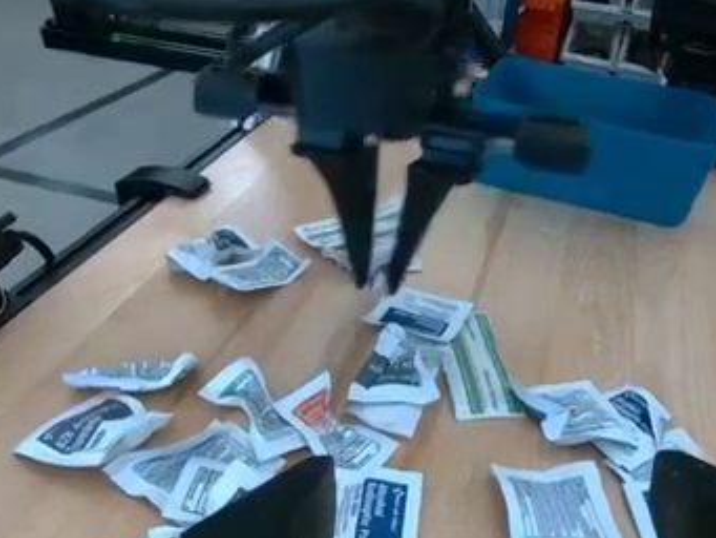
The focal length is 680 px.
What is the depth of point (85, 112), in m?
2.512
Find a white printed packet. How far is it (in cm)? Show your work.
Location: (143, 377)
Edge pixels: (71, 386), (191, 369)
Apparent span = √((191 − 71)² + (386 − 369)²) = 121 px
Physical span ≈ 5.4 cm
Depth = focal length × physical span ÷ apparent span = 680 × 5.4 ÷ 121 = 30.3 cm
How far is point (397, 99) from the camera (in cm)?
28.3
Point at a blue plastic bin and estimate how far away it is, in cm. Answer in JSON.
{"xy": [681, 118], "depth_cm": 56.6}
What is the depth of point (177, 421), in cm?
30.9
